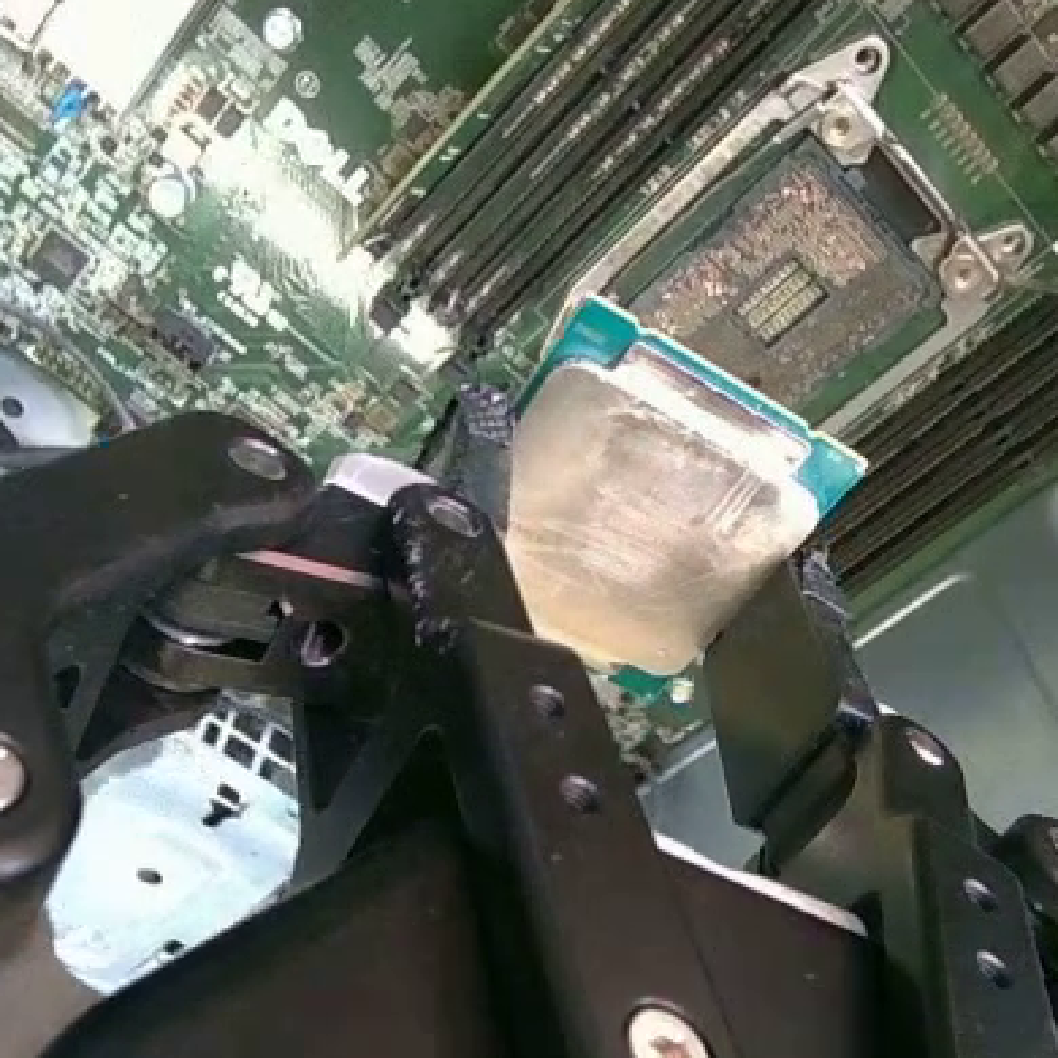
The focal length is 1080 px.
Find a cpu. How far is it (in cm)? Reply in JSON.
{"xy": [644, 489], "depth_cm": 14.2}
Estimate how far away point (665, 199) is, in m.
0.244
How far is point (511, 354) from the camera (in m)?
0.268
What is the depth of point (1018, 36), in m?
0.223
